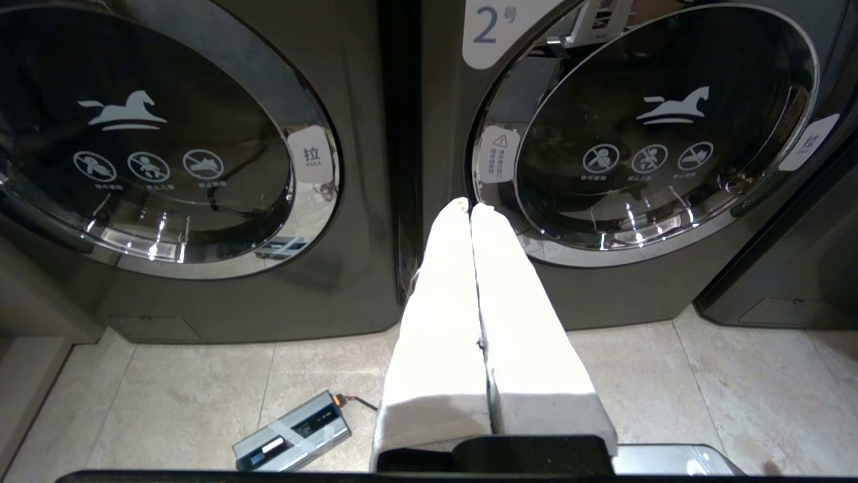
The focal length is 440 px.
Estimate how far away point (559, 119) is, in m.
0.599
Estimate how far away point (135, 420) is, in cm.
94.4
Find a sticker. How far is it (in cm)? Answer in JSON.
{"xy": [818, 129], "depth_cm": 63.6}
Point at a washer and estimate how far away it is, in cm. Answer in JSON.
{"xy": [633, 121], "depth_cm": 61.1}
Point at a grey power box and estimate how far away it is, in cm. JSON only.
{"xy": [299, 437], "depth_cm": 88.2}
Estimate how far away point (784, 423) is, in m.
0.966
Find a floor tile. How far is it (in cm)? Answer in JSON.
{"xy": [785, 420], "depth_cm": 97.1}
